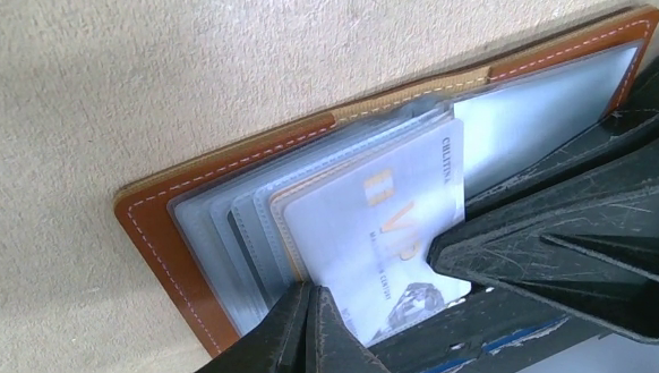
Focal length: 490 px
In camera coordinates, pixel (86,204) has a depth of 11cm.
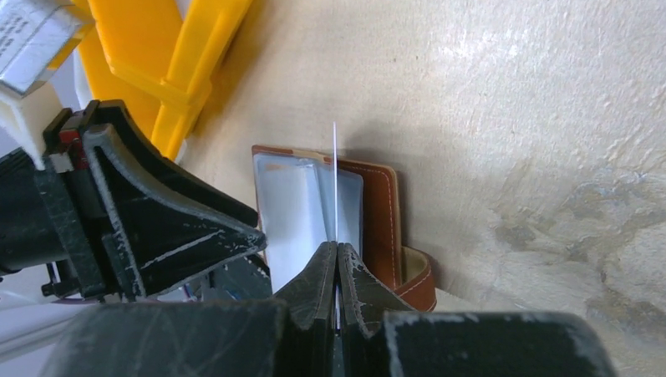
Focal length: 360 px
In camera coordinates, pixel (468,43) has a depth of 14cm.
